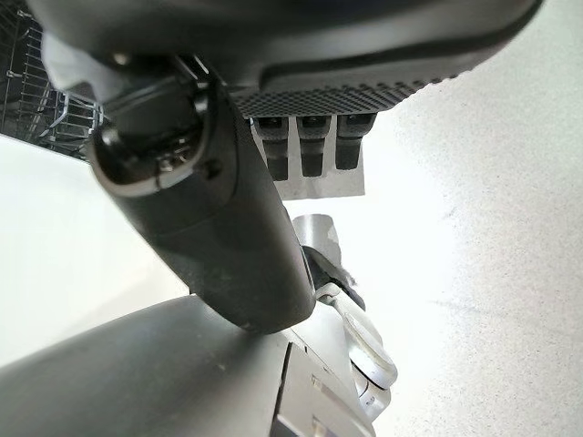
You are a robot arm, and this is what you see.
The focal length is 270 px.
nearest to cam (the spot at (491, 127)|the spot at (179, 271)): The spot at (179, 271)
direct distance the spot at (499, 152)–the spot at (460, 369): 41.9 cm
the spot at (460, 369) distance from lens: 50.2 cm
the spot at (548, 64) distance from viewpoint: 54.9 cm
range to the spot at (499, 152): 54.0 cm
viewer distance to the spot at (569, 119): 52.5 cm
